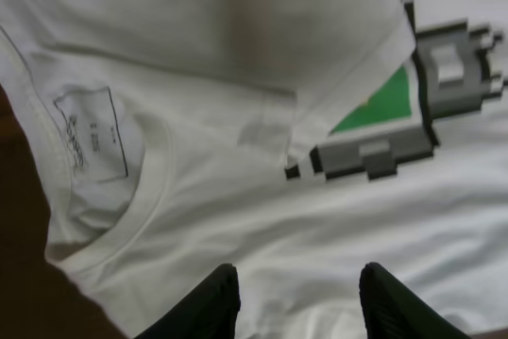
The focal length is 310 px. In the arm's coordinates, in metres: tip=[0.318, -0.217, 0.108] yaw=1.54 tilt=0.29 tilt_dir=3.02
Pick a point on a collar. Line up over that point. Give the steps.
Collar: pixel (137, 204)
Where the gripper would land: (293, 195)
Error right in the picture ≈ -0.101 m
Error up in the picture ≈ -0.007 m
Picture right, in the arm's axes = (cos(yaw), sin(yaw)) = (cos(1.54), sin(1.54)) = (0.031, 1.000)
Picture up, in the arm's axes = (-sin(yaw), cos(yaw)) = (-1.000, 0.031)
Move = error right × picture right + error up × picture up = -0.101 × (0.031, 1.000) + (-0.007) × (-1.000, 0.031) = (0.004, -0.101) m
Goal = tip + move = (0.318, -0.217) + (0.004, -0.101) = (0.322, -0.318) m
Length of the move = √(0.004² + (-0.101)²) = 0.101 m
Lined up to begin with (within 0.02 m)? 0.101 ≥ 0.02, so no
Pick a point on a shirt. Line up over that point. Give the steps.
Shirt: pixel (278, 217)
Where the gripper would land: (293, 195)
Error right in the picture ≈ -0.010 m
Error up in the picture ≈ -0.015 m
Picture right, in the arm's axes = (cos(yaw), sin(yaw)) = (cos(1.54), sin(1.54)) = (0.031, 1.000)
Picture up, in the arm's axes = (-sin(yaw), cos(yaw)) = (-1.000, 0.031)
Move = error right × picture right + error up × picture up = -0.010 × (0.031, 1.000) + (-0.015) × (-1.000, 0.031) = (0.015, -0.010) m
Goal = tip + move = (0.318, -0.217) + (0.015, -0.010) = (0.333, -0.227) m
Length of the move = √(0.015² + (-0.010)²) = 0.018 m
Lined up to begin with (within 0.02 m)? 0.018 < 0.02, so yes
